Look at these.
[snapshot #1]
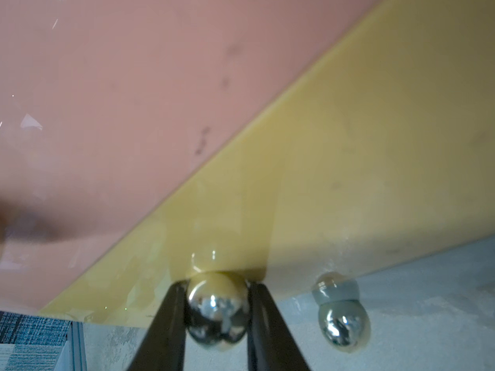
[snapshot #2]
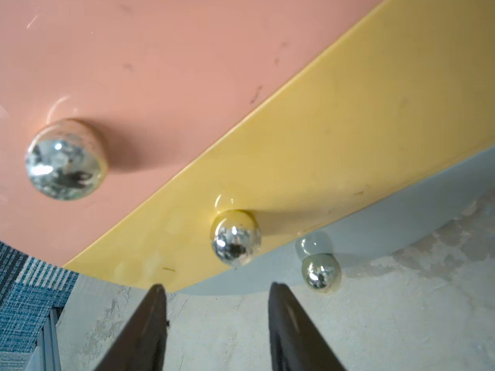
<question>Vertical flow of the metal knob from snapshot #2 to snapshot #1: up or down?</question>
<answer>Down.</answer>
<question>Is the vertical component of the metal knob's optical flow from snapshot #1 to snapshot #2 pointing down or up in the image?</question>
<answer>Up.</answer>
